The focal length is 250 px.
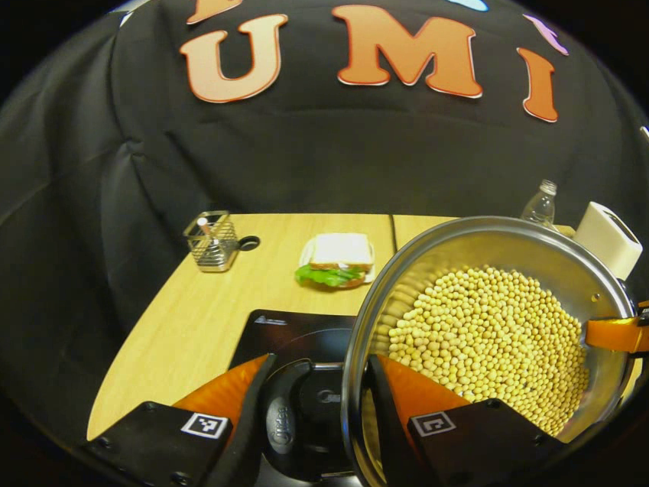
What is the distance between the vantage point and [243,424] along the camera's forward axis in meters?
0.061

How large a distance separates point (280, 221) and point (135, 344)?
1.580ft

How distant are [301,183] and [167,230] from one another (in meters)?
0.486

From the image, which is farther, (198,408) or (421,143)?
(421,143)

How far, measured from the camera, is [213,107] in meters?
0.463

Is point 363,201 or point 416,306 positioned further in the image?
point 363,201

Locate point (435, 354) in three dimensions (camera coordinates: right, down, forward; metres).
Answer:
(0.085, 0.095, 0.154)

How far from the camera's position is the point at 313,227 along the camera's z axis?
598 mm

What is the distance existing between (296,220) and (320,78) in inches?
15.98

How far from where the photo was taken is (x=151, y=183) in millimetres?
585

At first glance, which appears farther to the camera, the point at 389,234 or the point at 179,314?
the point at 389,234

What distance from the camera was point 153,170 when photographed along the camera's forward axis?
0.566 metres

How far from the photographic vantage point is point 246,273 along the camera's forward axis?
1.517ft

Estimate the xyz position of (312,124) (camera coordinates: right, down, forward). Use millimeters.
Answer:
(-25, -304, 489)

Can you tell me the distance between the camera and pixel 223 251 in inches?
17.80

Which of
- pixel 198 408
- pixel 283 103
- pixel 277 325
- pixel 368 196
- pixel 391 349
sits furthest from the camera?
pixel 368 196

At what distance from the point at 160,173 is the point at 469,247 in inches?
30.19

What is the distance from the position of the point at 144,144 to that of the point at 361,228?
677 mm

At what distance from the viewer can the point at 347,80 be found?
0.401 metres

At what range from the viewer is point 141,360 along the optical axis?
10.65 inches

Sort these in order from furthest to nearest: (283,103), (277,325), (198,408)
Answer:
1. (283,103)
2. (277,325)
3. (198,408)

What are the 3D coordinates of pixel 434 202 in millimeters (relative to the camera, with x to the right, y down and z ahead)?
(291, -121, 592)

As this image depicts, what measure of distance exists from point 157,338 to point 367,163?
0.601m
